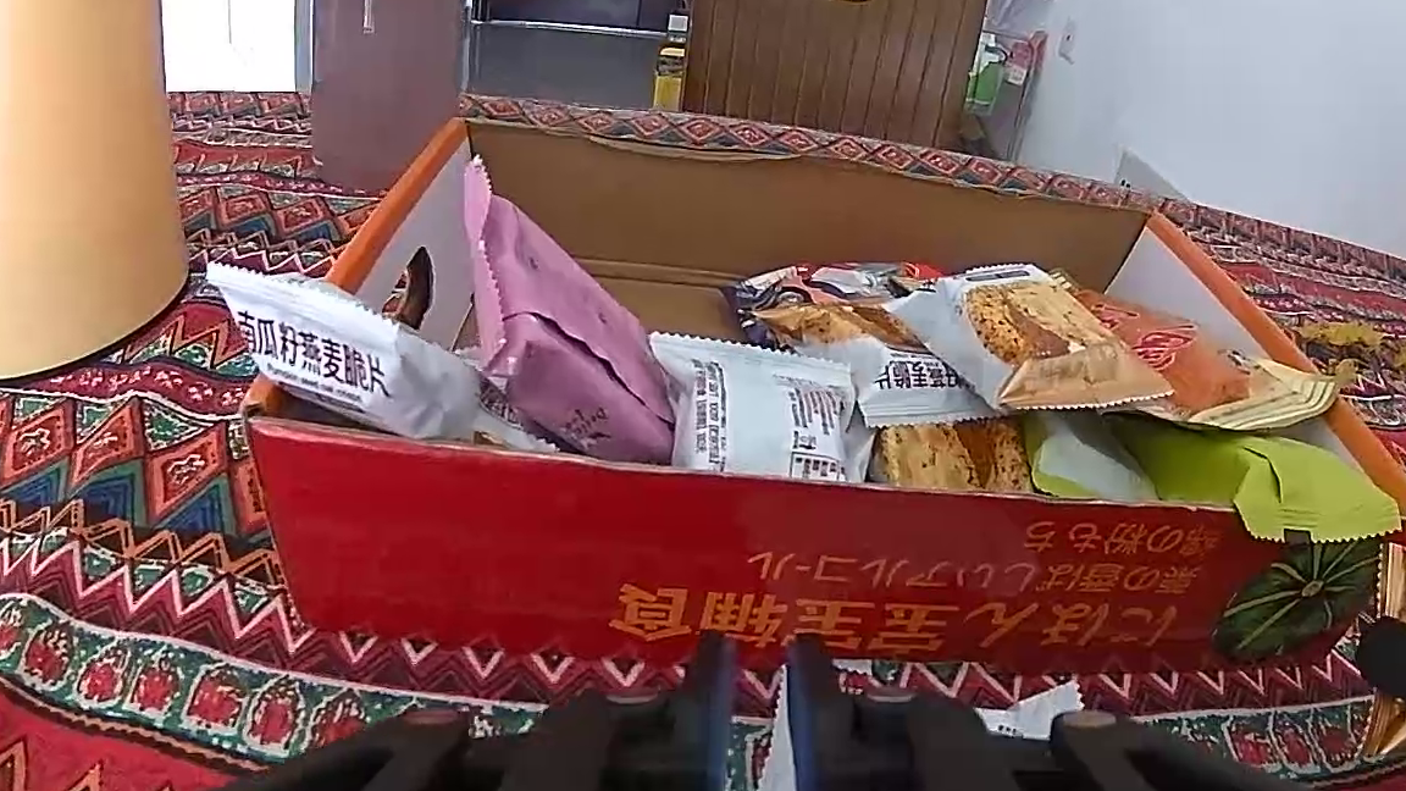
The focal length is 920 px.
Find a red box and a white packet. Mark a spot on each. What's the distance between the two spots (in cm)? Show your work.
Red box: at (450, 543), depth ~ 19.7 cm
White packet: at (756, 411), depth ~ 23.3 cm
Offset across the image ~ 7.5 cm
Depth offset = 23.3 - 19.7 = 3.6 cm
Total distance = sqrt(offset across the image**2 + depth offset**2) = sqrt(7.5**2 + 3.6**2) = 8.3 cm
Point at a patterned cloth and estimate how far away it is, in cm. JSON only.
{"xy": [50, 631], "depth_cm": 18.9}
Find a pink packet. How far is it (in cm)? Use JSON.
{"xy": [565, 350], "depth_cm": 21.0}
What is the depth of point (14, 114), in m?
0.228
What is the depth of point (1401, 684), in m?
0.184
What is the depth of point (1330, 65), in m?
0.970
